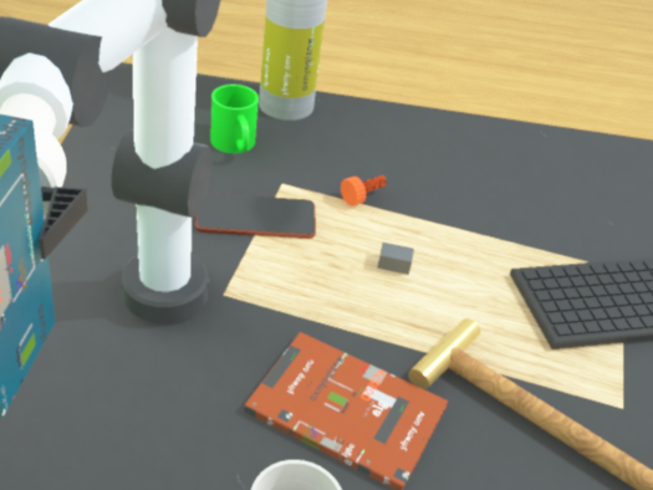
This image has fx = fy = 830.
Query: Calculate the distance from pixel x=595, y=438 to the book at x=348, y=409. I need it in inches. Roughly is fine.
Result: 10 inches
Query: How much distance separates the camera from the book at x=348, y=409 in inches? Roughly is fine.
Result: 34 inches
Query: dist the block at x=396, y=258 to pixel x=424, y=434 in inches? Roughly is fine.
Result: 10 inches
